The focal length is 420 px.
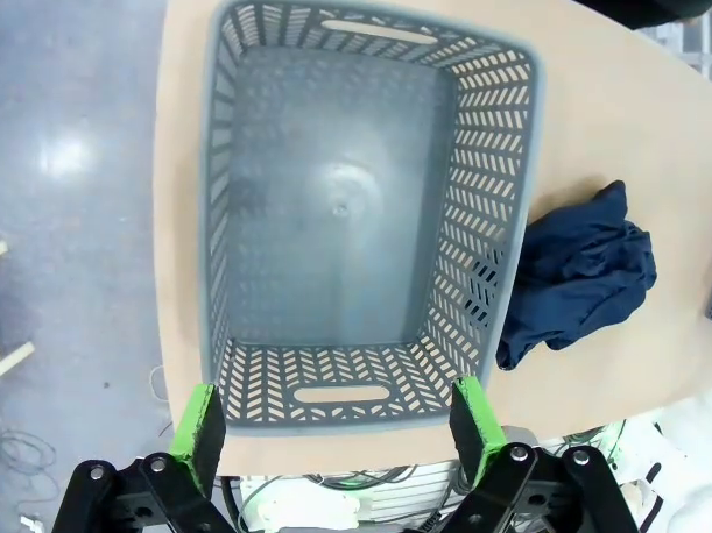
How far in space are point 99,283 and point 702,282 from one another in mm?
1554

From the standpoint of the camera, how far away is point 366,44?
0.30 m

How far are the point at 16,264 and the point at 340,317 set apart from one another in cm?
130.9

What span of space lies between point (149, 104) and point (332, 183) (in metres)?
0.97

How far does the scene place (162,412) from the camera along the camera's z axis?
4.510ft

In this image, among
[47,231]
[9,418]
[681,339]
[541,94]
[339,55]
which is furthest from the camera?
[9,418]

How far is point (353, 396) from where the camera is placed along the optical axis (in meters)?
0.46

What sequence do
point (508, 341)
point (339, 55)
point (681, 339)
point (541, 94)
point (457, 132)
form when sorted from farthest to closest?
1. point (681, 339)
2. point (508, 341)
3. point (457, 132)
4. point (339, 55)
5. point (541, 94)

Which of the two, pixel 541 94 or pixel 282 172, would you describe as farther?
pixel 282 172

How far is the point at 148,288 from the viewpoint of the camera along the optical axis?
4.026 feet

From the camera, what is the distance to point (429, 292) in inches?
16.83

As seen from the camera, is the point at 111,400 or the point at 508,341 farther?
the point at 111,400

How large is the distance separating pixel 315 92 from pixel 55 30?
117.8 centimetres

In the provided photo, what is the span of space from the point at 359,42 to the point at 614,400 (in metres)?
0.66

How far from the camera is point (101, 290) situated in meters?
1.19

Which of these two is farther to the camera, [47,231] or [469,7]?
[47,231]

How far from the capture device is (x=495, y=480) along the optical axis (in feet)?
0.28

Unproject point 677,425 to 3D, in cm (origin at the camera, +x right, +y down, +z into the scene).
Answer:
(93.2, 45.8, 90.5)

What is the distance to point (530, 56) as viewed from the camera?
0.817ft

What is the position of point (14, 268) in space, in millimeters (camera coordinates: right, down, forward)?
(-1150, 1, 1089)

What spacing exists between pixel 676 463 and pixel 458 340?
806 mm

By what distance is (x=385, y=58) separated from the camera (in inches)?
13.46

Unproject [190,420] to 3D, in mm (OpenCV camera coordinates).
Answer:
(-49, 45, 112)
